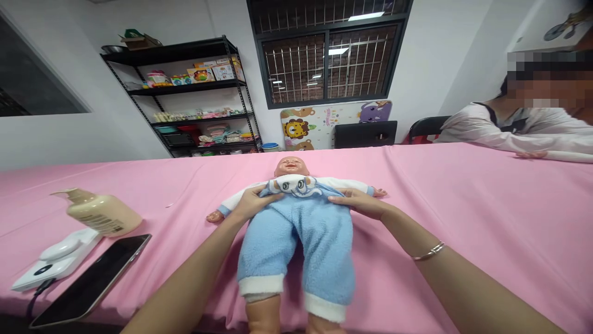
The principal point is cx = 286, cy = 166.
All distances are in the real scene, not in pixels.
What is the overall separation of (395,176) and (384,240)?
12.34 inches

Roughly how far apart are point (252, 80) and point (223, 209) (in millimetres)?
2338

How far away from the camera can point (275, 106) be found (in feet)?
7.059

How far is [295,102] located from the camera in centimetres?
219.2

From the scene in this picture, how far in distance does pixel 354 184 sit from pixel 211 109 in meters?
2.411

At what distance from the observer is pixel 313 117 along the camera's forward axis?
2127mm

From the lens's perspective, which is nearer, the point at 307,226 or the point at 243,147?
the point at 307,226

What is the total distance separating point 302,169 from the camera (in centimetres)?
44.1

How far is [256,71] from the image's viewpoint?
1.910 m

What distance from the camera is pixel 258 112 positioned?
2.146m

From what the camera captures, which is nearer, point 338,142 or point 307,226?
point 307,226

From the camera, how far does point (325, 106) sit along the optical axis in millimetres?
2136

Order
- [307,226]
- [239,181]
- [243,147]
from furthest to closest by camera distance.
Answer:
1. [243,147]
2. [239,181]
3. [307,226]

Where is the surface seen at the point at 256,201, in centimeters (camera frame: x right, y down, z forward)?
(-6.2, 9.6, 30.7)

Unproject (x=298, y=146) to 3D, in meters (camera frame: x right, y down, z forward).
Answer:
(0.184, -0.425, 2.338)

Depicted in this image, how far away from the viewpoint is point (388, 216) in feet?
0.844

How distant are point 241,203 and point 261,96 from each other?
88.33 inches

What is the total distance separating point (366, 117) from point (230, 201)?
99.46 inches

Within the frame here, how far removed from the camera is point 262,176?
1.906 ft

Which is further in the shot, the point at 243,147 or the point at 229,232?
the point at 243,147

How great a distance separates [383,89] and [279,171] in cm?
248.3

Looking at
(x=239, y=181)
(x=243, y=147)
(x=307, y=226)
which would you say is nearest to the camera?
(x=307, y=226)

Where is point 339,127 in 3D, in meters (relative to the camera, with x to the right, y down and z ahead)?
(0.805, -0.782, 2.243)
